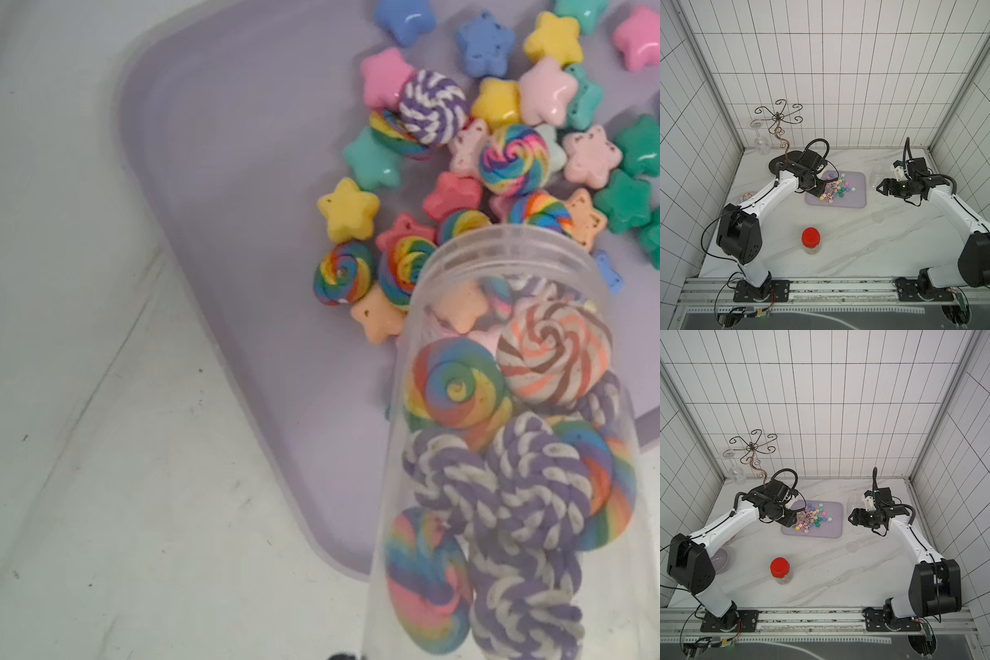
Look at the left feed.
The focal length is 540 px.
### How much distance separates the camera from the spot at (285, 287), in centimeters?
23.1cm.

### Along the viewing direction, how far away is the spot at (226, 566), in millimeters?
238mm.

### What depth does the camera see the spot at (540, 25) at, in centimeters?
20.2cm.

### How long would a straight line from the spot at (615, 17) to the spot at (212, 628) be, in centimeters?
28.3cm.

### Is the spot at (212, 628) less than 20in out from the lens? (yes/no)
Yes.

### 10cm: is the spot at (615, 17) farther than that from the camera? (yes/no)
Yes.

